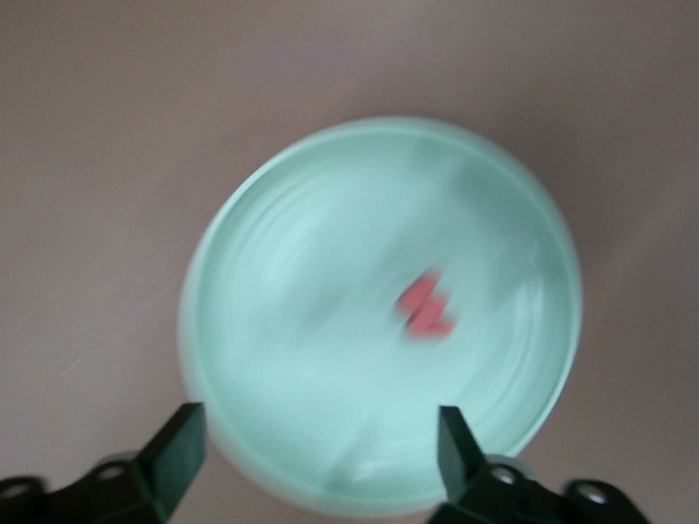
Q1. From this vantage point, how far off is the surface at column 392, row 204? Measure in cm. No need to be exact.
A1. 22

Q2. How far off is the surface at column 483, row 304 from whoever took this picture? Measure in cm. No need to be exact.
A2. 24

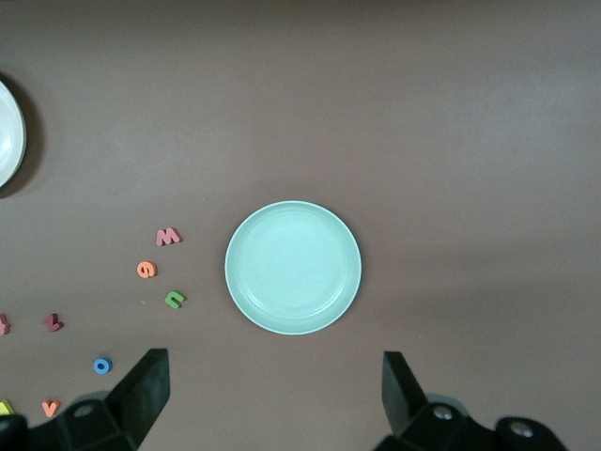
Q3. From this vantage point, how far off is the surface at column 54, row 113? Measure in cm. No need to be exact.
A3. 54

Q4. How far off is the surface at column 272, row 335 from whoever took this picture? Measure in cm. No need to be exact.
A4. 57

